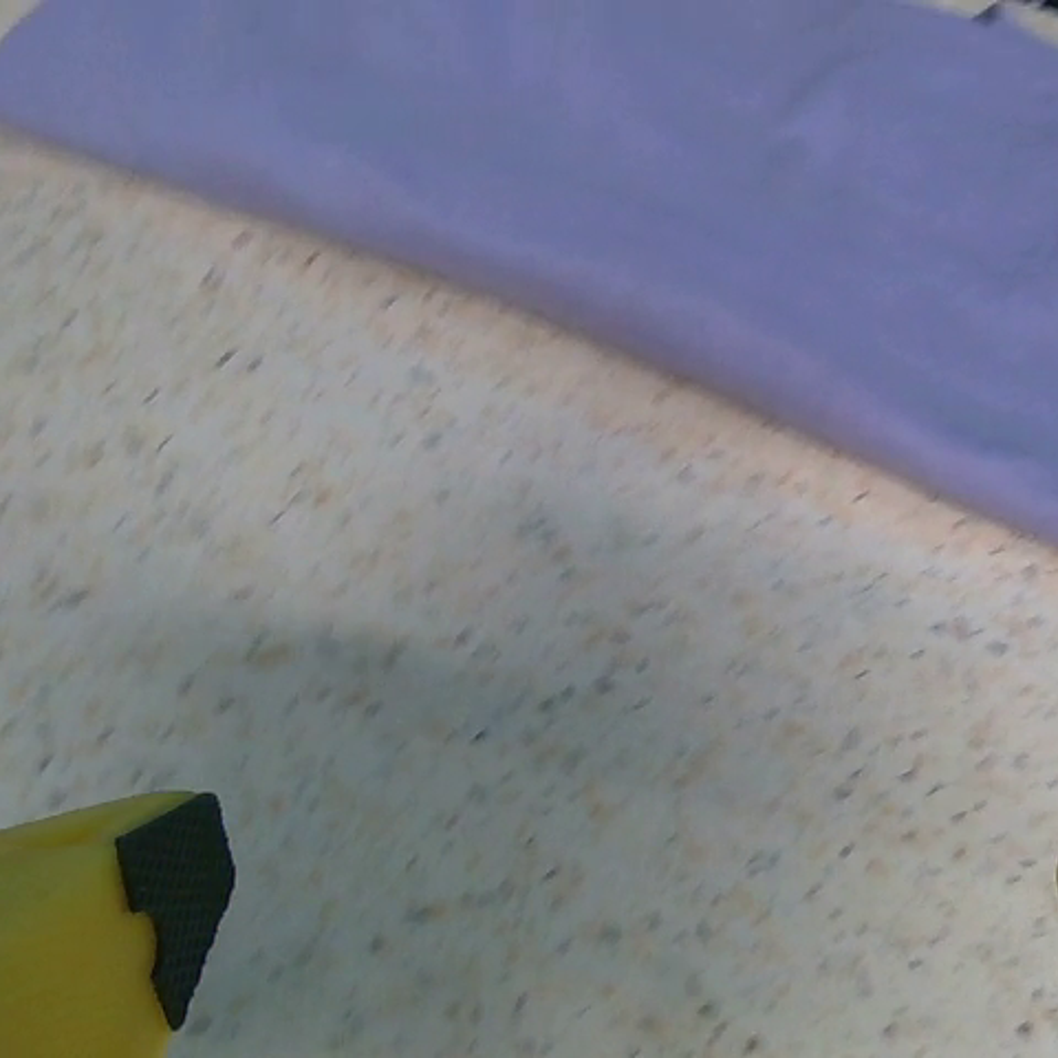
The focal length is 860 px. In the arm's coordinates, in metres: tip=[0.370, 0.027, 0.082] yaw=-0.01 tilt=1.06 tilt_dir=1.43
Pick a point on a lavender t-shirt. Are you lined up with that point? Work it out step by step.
Lavender t-shirt: at (693, 245)
Where the gripper would land if lowered vertically: (552, 931)
Error right in the image ≈ 0.022 m
Error up in the image ≈ 0.154 m
Image right, in the arm's axes = (cos(yaw), sin(yaw)) = (cos(-0.01), sin(-0.01)) = (1.000, -0.010)
Image up, in the arm's axes = (-sin(yaw), cos(yaw)) = (0.010, 1.000)
Move = error right · image right + error up · image up = 0.022 · (1.000, -0.010) + 0.154 · (0.010, 1.000) = (0.024, 0.154) m
Target = tip + move = (0.370, 0.027) + (0.024, 0.154) = (0.394, 0.181) m
Distance to move = √(0.024² + 0.154²) = 0.156 m
Lined up (within 0.02 m)? 0.156 ≥ 0.02, so no
